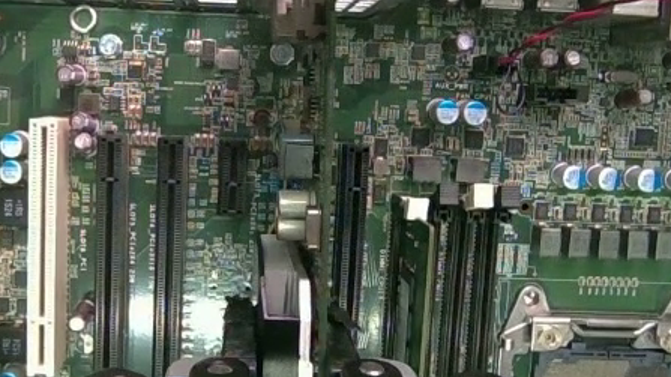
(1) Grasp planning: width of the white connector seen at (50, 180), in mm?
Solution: 13 mm
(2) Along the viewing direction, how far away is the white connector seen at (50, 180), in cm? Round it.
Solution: 19 cm
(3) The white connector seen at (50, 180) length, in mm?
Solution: 86 mm
